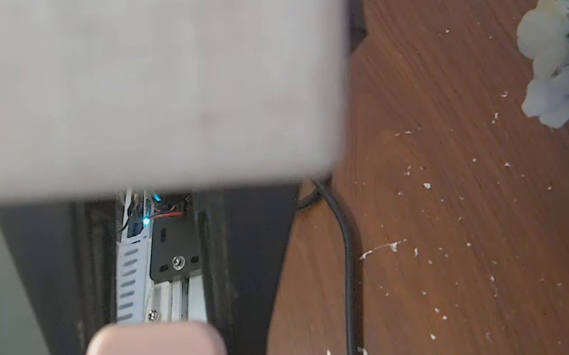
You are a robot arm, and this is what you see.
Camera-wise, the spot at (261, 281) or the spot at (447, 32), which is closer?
the spot at (261, 281)
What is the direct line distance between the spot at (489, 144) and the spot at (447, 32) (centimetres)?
12.3 cm
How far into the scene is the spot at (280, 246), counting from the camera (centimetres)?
10.4 cm
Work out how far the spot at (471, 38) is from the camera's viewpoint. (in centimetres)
47.6 cm
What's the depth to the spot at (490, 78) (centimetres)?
44.7 cm
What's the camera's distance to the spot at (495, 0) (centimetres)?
48.9 cm
